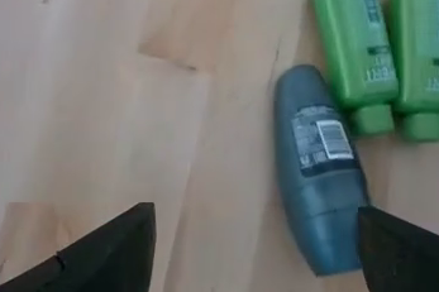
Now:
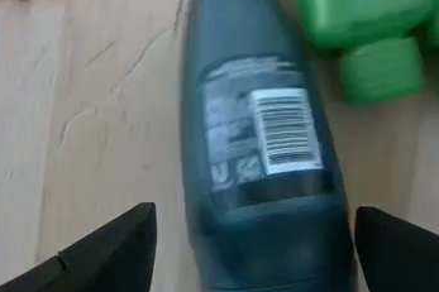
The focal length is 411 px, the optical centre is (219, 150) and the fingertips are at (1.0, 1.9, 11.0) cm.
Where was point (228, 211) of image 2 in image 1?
[311, 177]
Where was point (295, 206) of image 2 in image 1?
[343, 173]
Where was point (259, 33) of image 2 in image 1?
[317, 95]
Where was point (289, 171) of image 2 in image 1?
[339, 158]
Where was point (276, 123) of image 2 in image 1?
[330, 136]
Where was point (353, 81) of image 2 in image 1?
[360, 124]
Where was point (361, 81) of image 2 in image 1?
[364, 124]
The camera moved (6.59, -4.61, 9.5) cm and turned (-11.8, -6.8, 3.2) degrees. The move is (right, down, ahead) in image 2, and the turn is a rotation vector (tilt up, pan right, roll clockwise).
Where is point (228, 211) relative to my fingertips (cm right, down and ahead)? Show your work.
Match in image 1: (311, 177)
Lens distortion: small
Without the rotation = (311, 177) rotated by (11.8, 6.8, -3.2) degrees = (364, 84)
Disparity in x = 364 - 228 = 136 px
Pixels from centre = 364 - 219 = 145 px
Depth = (focal length * move right - pixels from centre * move ahead) / disparity = (411 * 6.59 - 145 * 9.5) / 136 = (2708.49 - 1377.5) / 136 = 1330.99 / 136 = 9.8 cm
Right of the camera = (x - centre x) * depth / focal length = (228 - 219) * 9.8 / 411 = 0.2 cm
Down from the camera = (y - centre y) * depth / focal length = (211 - 150) * 9.8 / 411 = 1.5 cm
Offset = (right, down, depth) - fingertips = (0.2, 1.5, 9.8) - (1.0, 1.9, 11.0) = (-0.8, -0.4, -1.2) cm
Between the fingers? yes
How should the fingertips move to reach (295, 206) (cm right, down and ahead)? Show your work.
Match in image 1: (343, 173)
Lens distortion: small
Without the rotation = (343, 173) rotated by (11.8, 6.8, -3.2) degrees = (399, 78)
Disparity in y = 78 - 206 = -128 px
Pixels from centre = 78 - 150 = -72 px
Depth = (focal length * move down - pixels from centre * move ahead) / disparity = (411 * (-4.61) - (-72) * 9.5) / (-128) = (-1894.71 - (-684)) / (-128) = -1210.71 / (-128) = 9.5 cm
Right of the camera = (x - centre x) * depth / focal length = (295 - 219) * 9.5 / 411 = 1.8 cm
Down from the camera = (y - centre y) * depth / focal length = (206 - 150) * 9.5 / 411 = 1.3 cm
Offset = (right, down, depth) - fingertips = (1.8, 1.3, 9.5) - (1.0, 1.9, 11.0) = (0.8, -0.6, -1.5) cm
Between the fingers? maybe
